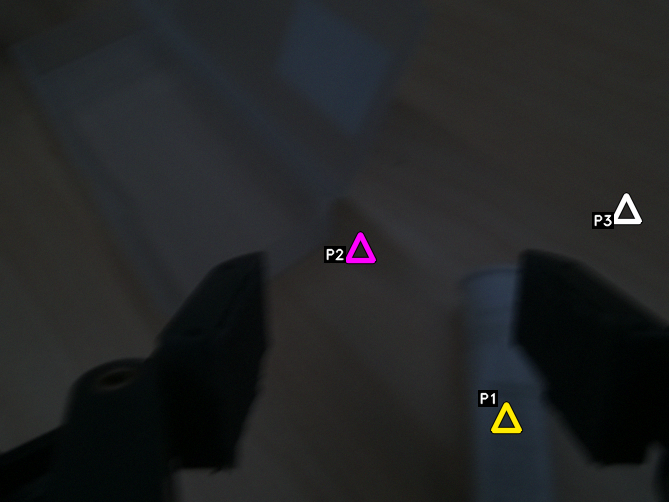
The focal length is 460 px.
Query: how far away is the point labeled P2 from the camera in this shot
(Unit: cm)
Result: 18.1 cm.
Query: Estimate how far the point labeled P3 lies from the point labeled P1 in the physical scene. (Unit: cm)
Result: 10.9 cm.
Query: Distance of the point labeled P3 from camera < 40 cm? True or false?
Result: True.
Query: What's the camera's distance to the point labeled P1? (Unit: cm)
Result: 12.0 cm.
